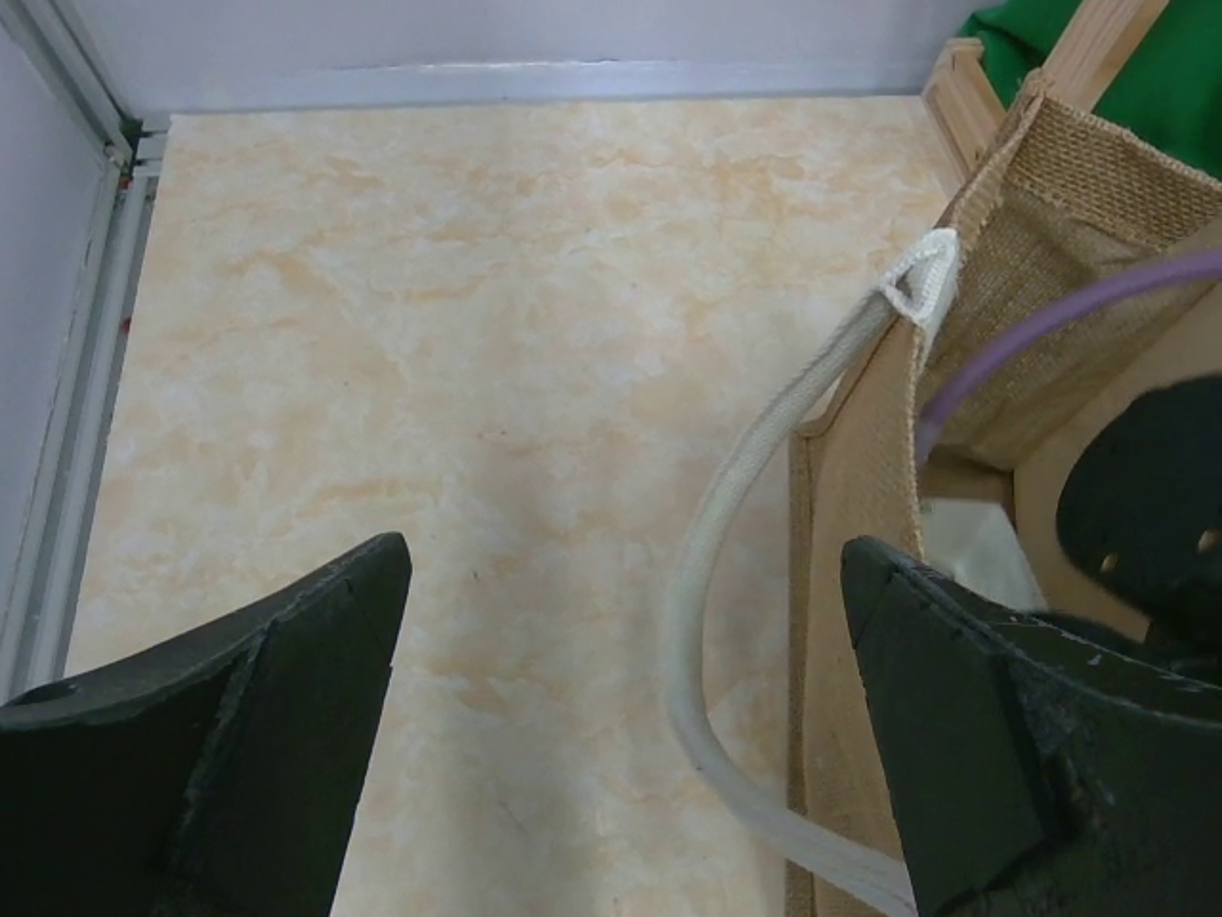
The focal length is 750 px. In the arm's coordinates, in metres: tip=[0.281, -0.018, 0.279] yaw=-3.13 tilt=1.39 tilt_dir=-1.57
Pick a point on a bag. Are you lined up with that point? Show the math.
Bag: pixel (1072, 201)
Going straight down, the gripper lands at: (602, 756)
Gap right in the image ≈ 0.153 m
Gap up in the image ≈ 0.143 m
Image right, in the arm's axes = (cos(yaw), sin(yaw)) = (cos(-3.13), sin(-3.13)) = (-1.000, -0.012)
Image up, in the arm's axes = (-sin(yaw), cos(yaw)) = (0.012, -1.000)
Move = gap right × image right + gap up × image up = 0.153 × (-1.000, -0.012) + 0.143 × (0.012, -1.000) = (-0.151, -0.145) m
Target = tip + move = (0.281, -0.018) + (-0.151, -0.145) = (0.130, -0.163) m
Distance to move = √((-0.151)² + (-0.145)²) = 0.209 m
Lined up (within 0.02 m)? 0.209 ≥ 0.02, so no
